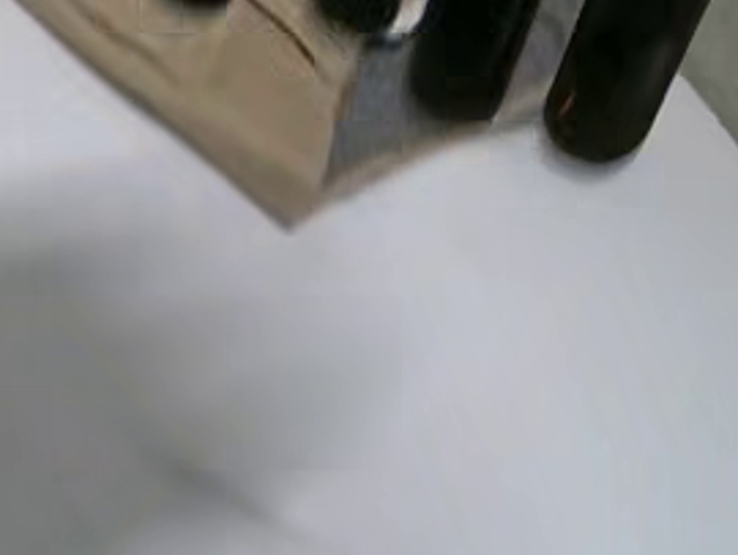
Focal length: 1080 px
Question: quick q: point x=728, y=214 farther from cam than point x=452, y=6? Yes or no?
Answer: yes

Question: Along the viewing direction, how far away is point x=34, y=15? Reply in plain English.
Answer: The depth of point x=34, y=15 is 11.2 inches.

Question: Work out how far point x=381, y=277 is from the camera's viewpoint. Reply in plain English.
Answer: The camera sees point x=381, y=277 at a depth of 12.8 inches.

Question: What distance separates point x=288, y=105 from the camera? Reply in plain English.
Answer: From where the picture was taken, point x=288, y=105 is about 13.5 inches away.

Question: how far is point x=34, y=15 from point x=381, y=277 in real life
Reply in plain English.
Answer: Taking depth into account, point x=381, y=277 and point x=34, y=15 are 4.9 inches apart.

